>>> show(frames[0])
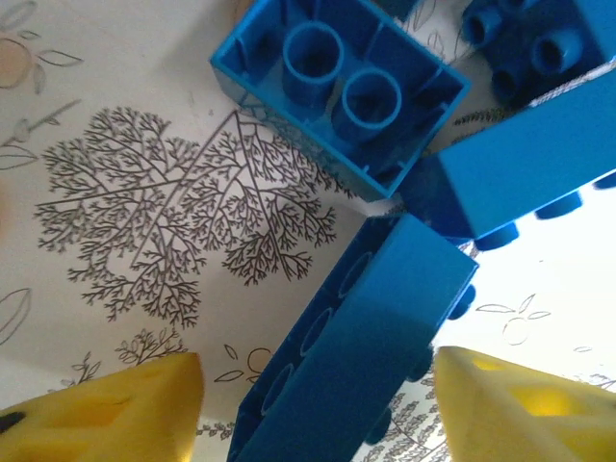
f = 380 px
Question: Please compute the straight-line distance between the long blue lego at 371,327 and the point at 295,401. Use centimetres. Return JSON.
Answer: {"value_cm": 2.0}

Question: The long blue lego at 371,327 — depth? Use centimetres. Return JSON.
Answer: {"value_cm": 7.2}

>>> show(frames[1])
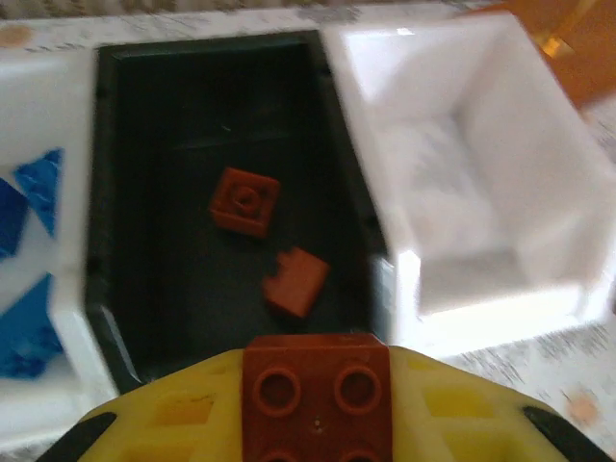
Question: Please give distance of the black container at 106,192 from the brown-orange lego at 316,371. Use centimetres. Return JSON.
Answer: {"value_cm": 12.9}

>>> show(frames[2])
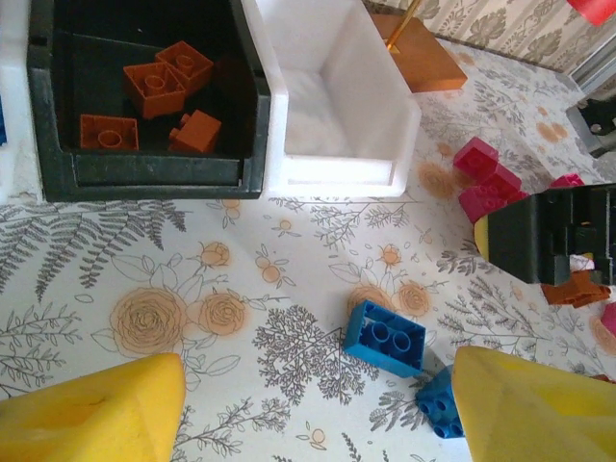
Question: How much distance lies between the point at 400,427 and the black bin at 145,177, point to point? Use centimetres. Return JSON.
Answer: {"value_cm": 21.7}

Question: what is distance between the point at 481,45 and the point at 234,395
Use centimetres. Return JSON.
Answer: {"value_cm": 65.2}

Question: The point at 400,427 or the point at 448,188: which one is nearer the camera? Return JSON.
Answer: {"value": "point at 400,427"}

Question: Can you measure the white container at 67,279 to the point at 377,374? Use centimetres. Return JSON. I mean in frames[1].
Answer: {"value_cm": 12.6}

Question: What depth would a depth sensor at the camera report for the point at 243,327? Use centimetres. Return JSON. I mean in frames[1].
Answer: {"value_cm": 21.0}

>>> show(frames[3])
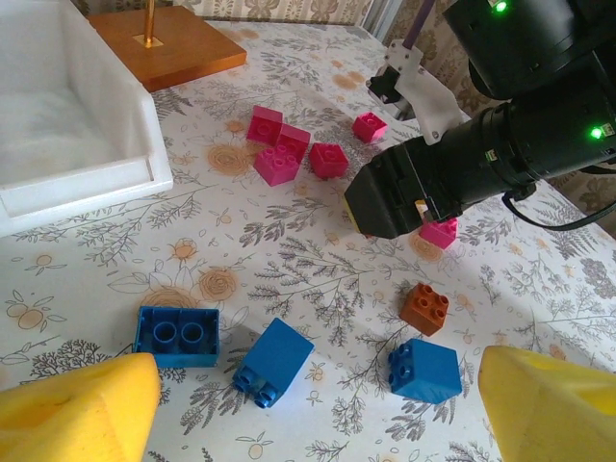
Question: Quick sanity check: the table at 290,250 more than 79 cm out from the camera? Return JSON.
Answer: {"value": false}

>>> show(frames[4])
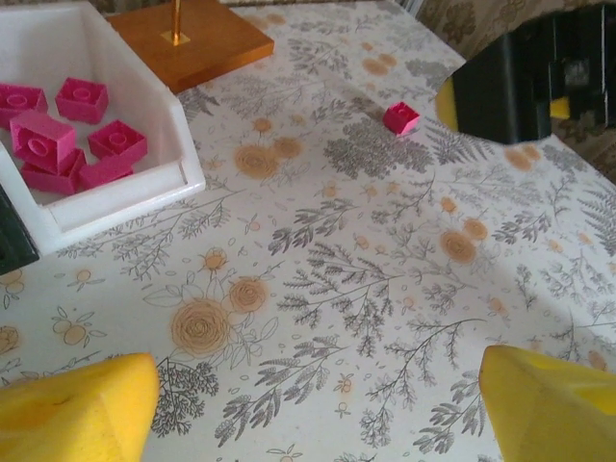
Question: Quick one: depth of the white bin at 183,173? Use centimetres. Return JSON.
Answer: {"value_cm": 28.0}

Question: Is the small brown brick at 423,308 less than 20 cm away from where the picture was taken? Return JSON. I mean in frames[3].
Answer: {"value": false}

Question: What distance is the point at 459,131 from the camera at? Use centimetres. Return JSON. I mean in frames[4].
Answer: {"value_cm": 23.3}

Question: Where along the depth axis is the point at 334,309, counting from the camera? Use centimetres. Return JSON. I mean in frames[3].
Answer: {"value_cm": 30.4}

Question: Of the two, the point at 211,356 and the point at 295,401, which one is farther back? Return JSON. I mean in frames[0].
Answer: {"value": "point at 211,356"}

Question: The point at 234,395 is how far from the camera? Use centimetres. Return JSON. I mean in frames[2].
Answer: {"value_cm": 20.8}

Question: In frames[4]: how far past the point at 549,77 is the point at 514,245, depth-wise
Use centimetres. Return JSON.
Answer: {"value_cm": 21.6}

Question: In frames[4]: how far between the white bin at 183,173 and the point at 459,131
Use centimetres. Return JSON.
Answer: {"value_cm": 19.5}

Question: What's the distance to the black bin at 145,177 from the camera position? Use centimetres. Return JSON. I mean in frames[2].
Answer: {"value_cm": 21.3}

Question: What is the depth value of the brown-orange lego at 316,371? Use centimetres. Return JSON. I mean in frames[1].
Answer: {"value_cm": 7.3}

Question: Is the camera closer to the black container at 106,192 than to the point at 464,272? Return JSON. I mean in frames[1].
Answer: {"value": true}

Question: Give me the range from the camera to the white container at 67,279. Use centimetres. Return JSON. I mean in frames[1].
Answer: {"value_cm": 14.1}

